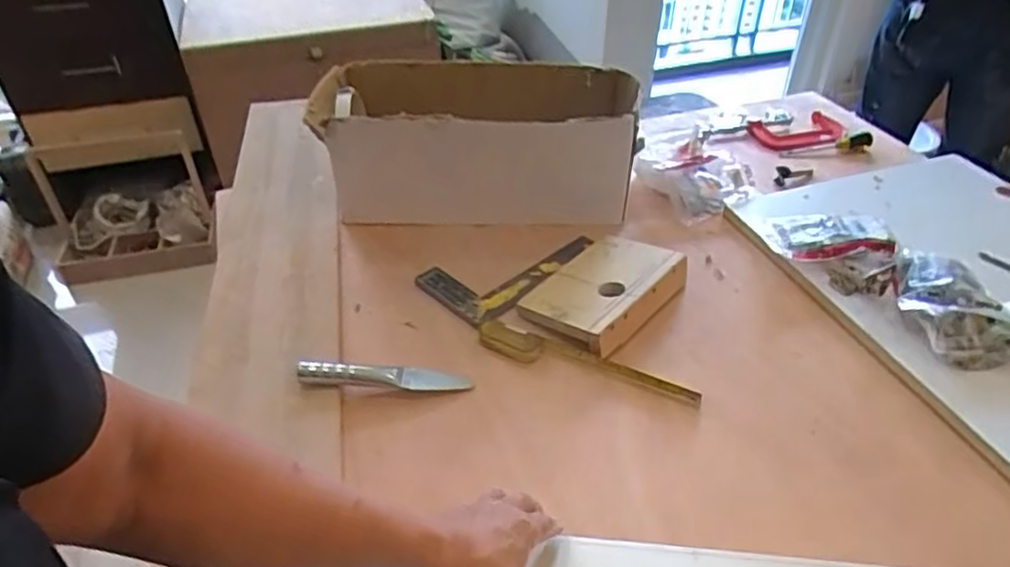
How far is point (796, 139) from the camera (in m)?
1.212
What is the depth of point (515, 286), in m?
0.937
